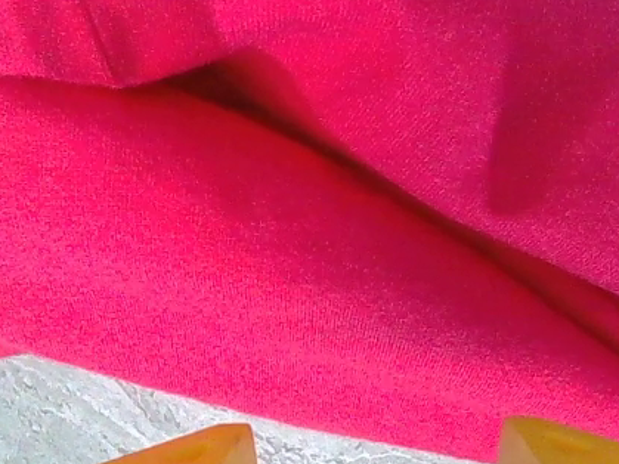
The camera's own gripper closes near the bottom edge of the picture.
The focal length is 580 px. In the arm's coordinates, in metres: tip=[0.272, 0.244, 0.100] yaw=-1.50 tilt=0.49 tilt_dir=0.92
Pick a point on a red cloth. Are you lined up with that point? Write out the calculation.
Red cloth: at (495, 192)
Going straight down, the gripper lands at: (427, 384)
Offset right in the picture ≈ 0.015 m
Offset up in the picture ≈ 0.040 m
Picture right, in the arm's axes = (cos(yaw), sin(yaw)) = (cos(-1.50), sin(-1.50)) = (0.071, -0.997)
Picture up, in the arm's axes = (-sin(yaw), cos(yaw)) = (0.997, 0.071)
Move = offset right × picture right + offset up × picture up = 0.015 × (0.071, -0.997) + 0.040 × (0.997, 0.071) = (0.041, -0.012) m
Target = tip + move = (0.272, 0.244) + (0.041, -0.012) = (0.313, 0.232) m
Length of the move = √(0.041² + (-0.012)²) = 0.043 m
Lined up (within 0.02 m)? 0.043 ≥ 0.02, so no
